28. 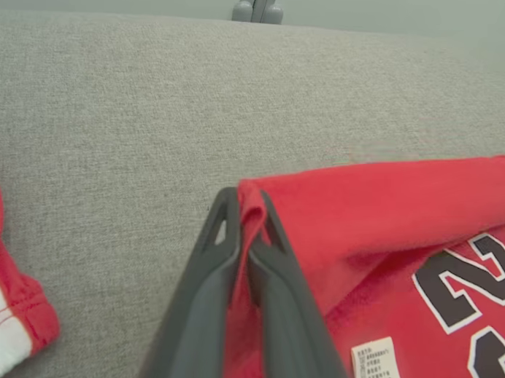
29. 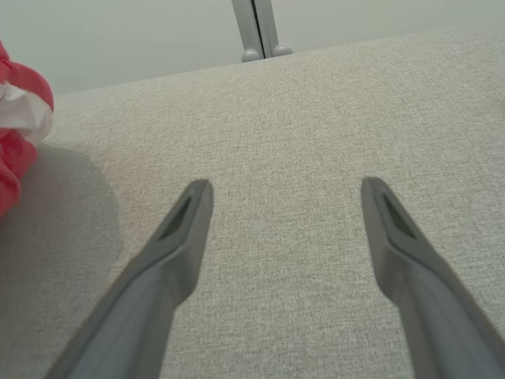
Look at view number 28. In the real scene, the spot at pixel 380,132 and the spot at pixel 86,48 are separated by 0.231 meters, point to point.
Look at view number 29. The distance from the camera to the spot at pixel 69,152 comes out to 0.347 meters.
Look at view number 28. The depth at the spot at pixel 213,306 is 0.069 meters.
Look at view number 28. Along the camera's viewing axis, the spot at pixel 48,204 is 0.166 meters out.
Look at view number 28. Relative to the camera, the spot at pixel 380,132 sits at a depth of 0.272 meters.
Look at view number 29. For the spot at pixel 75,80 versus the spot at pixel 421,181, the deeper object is the spot at pixel 75,80.
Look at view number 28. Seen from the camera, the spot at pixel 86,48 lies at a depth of 0.256 meters.
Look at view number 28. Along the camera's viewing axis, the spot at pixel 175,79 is 0.254 meters out.
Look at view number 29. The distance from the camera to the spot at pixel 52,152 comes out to 0.355 meters.
